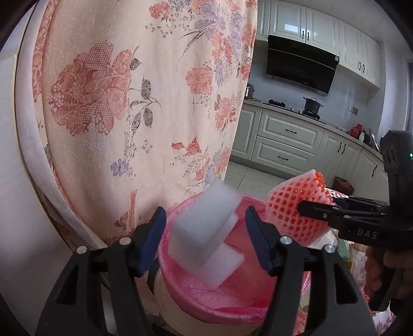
Would point <111, 96> be farther from the viewpoint than point <128, 162>?

no

Answer this for the image: the pink-lined trash bin @ <195, 302> closer to the camera than point <101, 239>?

yes

ok so point <298, 146> and point <213, 303>, which one is further away from the camera in this shot

Looking at point <298, 146> and point <213, 303>, the one further back is point <298, 146>.

At what distance from the camera does point <316, 61> appear (centimeters)?

From the lens, point <316, 61> is about 121.9 centimetres away.

